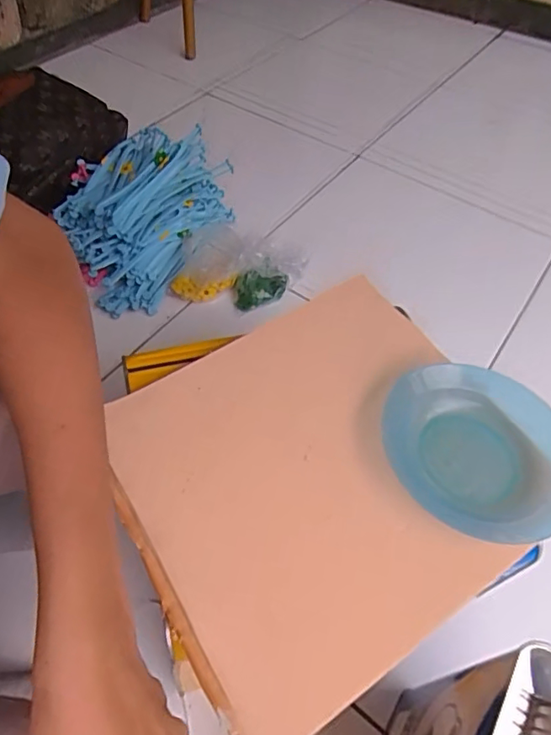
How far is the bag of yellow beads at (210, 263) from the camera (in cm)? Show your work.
Opposite edges: (226, 224), (194, 302)
True span ≈ 13.1 cm
Span in pixels = √((226 − 194)² + (302 − 224)²) = 84 px
Focal length ≈ 530 px
Distance from the camera = focal length × true span / span in pixels = 530 × 13.1 / 84 = 82.7 cm
